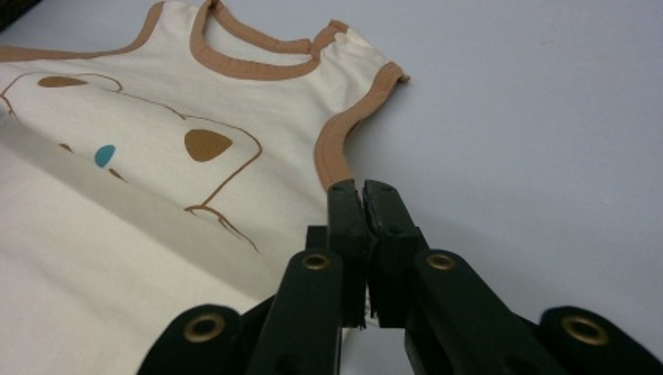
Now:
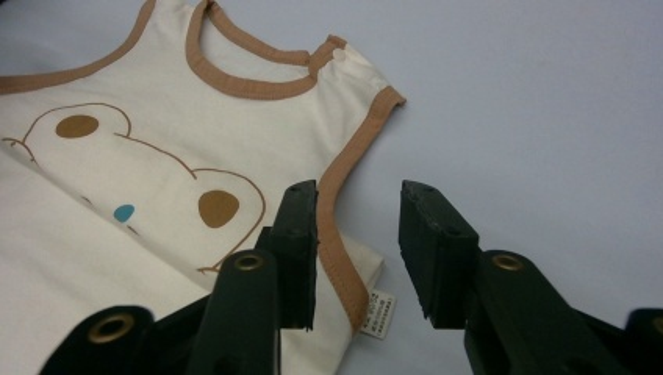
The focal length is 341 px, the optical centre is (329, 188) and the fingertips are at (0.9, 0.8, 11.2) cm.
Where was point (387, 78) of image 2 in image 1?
[390, 56]
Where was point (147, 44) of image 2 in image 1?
[155, 42]
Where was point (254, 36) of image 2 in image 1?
[256, 30]
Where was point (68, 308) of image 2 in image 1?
[66, 305]
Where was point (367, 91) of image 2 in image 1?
[371, 67]
